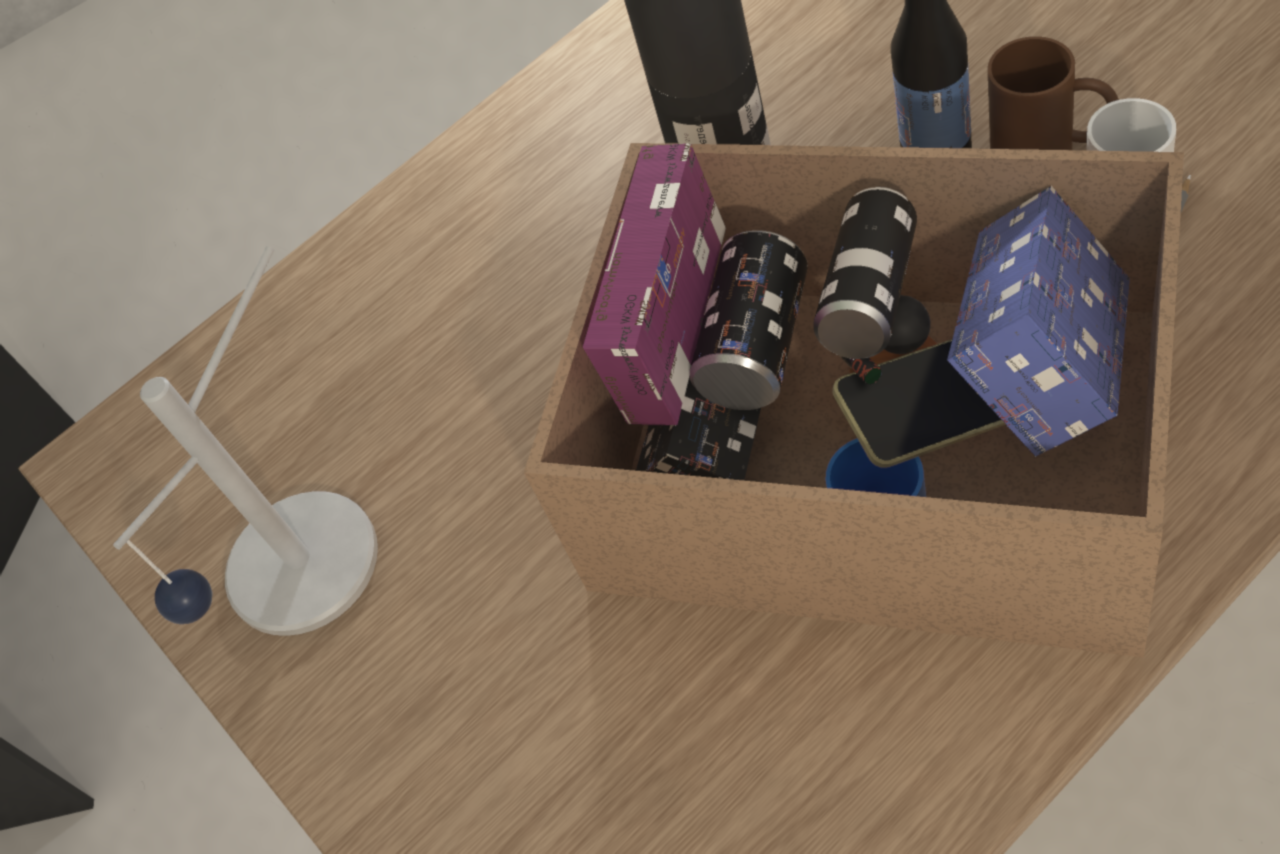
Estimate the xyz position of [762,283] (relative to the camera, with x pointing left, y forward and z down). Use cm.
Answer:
(-8.8, 103.5, -10.3)

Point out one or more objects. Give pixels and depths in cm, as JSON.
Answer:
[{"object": "ball", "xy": [909, 326], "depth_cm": 102.7}, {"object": "can", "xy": [749, 321], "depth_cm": 101.7}]

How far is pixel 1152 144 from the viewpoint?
1.155 m

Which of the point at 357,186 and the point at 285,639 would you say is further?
the point at 357,186

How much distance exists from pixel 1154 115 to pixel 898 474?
0.369m

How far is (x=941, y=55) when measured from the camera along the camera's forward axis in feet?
3.675

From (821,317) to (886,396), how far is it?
2.89 inches

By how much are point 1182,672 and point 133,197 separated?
203.1 cm

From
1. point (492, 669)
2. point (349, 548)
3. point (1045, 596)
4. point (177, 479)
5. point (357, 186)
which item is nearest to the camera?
point (1045, 596)

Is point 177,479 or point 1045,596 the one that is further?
point 177,479

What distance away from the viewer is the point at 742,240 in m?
1.061

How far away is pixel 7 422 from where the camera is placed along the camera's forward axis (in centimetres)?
227.8

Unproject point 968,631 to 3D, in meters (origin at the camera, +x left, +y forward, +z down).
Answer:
(-0.228, 0.998, 0.142)

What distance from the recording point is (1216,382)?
107.4 centimetres

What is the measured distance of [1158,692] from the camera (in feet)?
5.830

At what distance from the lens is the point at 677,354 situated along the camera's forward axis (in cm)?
101.2

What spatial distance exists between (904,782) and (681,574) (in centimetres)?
20.9

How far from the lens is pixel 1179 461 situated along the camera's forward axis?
1.044 metres
